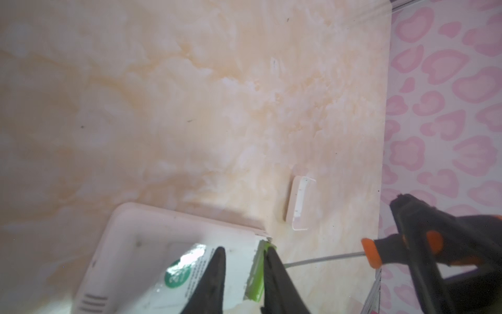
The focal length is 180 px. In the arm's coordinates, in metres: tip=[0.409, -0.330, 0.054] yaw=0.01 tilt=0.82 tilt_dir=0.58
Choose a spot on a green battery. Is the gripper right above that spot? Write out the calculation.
Green battery: pixel (256, 274)
Where the gripper would land: (217, 240)
Gap right in the picture: about 0.038 m
Gap up in the picture: about -0.039 m
Picture right, in the arm's axes = (cos(yaw), sin(yaw)) = (cos(0.01), sin(0.01)) = (1.000, 0.010)
Picture up, in the arm's axes = (-sin(yaw), cos(yaw)) = (-0.010, 1.000)
Move = gap right * picture right + gap up * picture up = 0.038 * (1.000, 0.010) + (-0.039) * (-0.010, 1.000) = (0.038, -0.039) m
New position = tip + move = (0.409, -0.330) + (0.038, -0.039) = (0.447, -0.369) m
Length of the move = sqrt(0.038^2 + (-0.039)^2) = 0.054 m
Lined up (within 0.02 m)? 0.054 >= 0.02, so no
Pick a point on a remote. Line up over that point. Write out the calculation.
Remote: pixel (296, 203)
Where the gripper would land: (217, 240)
Gap right in the picture: about 0.114 m
Gap up in the picture: about -0.004 m
Picture right, in the arm's axes = (cos(yaw), sin(yaw)) = (cos(0.01), sin(0.01)) = (1.000, 0.010)
Picture up, in the arm's axes = (-sin(yaw), cos(yaw)) = (-0.010, 1.000)
Move = gap right * picture right + gap up * picture up = 0.114 * (1.000, 0.010) + (-0.004) * (-0.010, 1.000) = (0.114, -0.003) m
New position = tip + move = (0.409, -0.330) + (0.114, -0.003) = (0.523, -0.333) m
Length of the move = sqrt(0.114^2 + (-0.003)^2) = 0.114 m
Lined up to begin with (within 0.02 m)? 0.114 >= 0.02, so no
